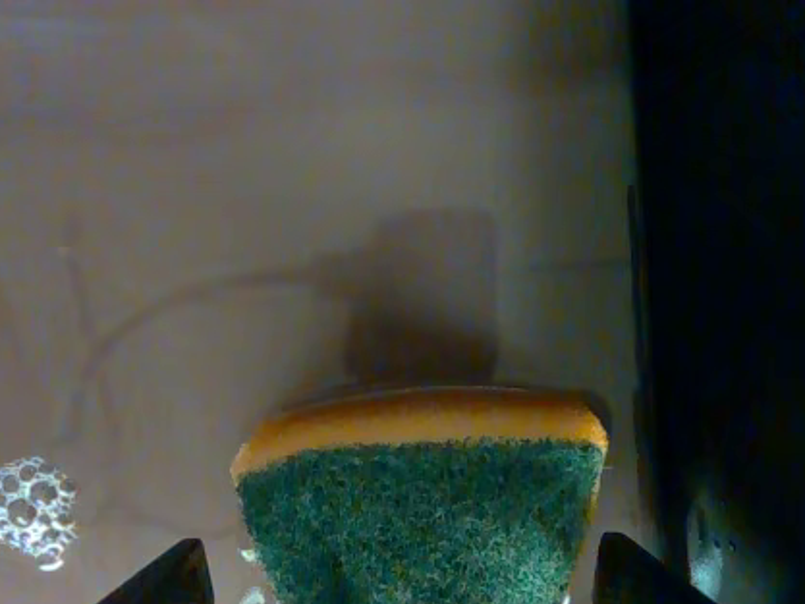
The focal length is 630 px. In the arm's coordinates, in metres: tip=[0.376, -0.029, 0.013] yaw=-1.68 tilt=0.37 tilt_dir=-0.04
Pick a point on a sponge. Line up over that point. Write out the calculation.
Sponge: pixel (416, 491)
Where the gripper would land: (403, 570)
Error right in the image: about 0.001 m
Error up in the image: about 0.015 m
Image right, in the arm's axes = (cos(yaw), sin(yaw)) = (cos(-1.68), sin(-1.68)) = (-0.109, -0.994)
Image up, in the arm's axes = (-sin(yaw), cos(yaw)) = (0.994, -0.109)
Move = error right * image right + error up * image up = 0.001 * (-0.109, -0.994) + 0.015 * (0.994, -0.109) = (0.015, -0.003) m
New position = tip + move = (0.376, -0.029) + (0.015, -0.003) = (0.391, -0.032) m
Length of the move = sqrt(0.015^2 + (-0.003)^2) = 0.015 m
Lined up to begin with (within 0.02 m)? 0.015 < 0.02, so yes
